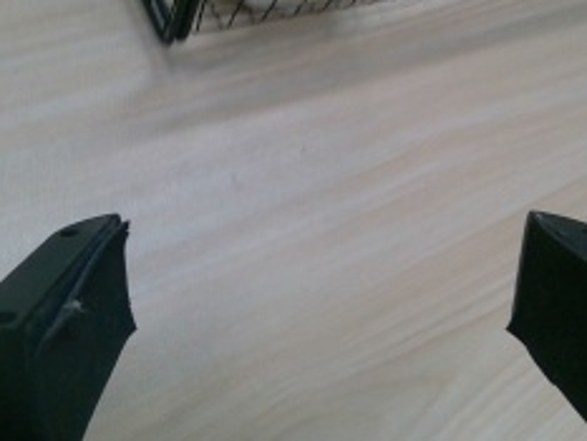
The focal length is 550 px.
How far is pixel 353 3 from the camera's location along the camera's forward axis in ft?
0.726

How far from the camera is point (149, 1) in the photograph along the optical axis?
0.605 feet

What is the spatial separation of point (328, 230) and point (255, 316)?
4.0 cm

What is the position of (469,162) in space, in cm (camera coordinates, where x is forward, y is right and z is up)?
(22.1, 7.0, 2.3)

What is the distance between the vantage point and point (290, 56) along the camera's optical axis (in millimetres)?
203

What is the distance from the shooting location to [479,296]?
0.669 ft

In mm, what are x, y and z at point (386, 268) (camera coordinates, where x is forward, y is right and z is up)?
(192, 32, -17)

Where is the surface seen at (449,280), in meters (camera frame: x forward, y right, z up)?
(0.201, 0.056, -0.022)

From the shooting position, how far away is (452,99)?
0.227 meters

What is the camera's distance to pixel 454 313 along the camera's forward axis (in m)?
0.197

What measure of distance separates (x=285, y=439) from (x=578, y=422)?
0.374 feet

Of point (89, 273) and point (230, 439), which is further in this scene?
point (230, 439)

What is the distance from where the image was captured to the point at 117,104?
17.2cm

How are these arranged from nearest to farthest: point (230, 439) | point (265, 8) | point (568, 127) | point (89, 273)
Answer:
point (89, 273), point (230, 439), point (265, 8), point (568, 127)

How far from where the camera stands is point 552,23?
0.267 metres

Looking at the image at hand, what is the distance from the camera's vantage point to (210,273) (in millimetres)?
168

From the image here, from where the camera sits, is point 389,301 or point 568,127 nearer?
point 389,301

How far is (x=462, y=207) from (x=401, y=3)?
0.092 metres

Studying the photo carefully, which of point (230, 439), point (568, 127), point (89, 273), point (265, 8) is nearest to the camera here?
point (89, 273)

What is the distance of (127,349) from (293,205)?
71 mm

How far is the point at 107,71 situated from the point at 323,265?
9.5cm

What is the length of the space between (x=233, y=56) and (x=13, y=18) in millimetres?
72
